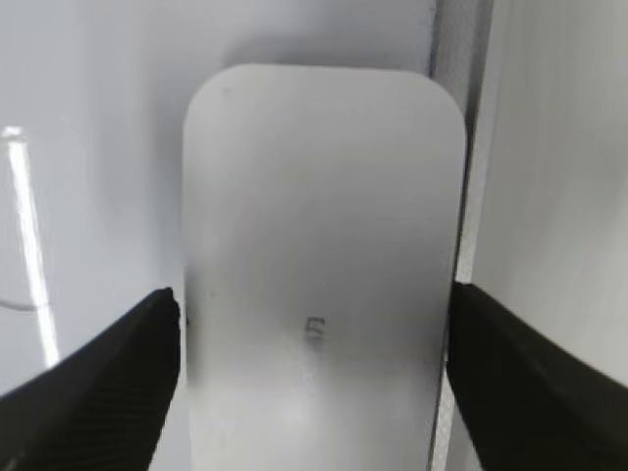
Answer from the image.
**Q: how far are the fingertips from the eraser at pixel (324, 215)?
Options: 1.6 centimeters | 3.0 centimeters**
3.0 centimeters

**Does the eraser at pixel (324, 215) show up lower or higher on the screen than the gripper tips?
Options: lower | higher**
higher

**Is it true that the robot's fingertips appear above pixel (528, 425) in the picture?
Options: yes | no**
yes

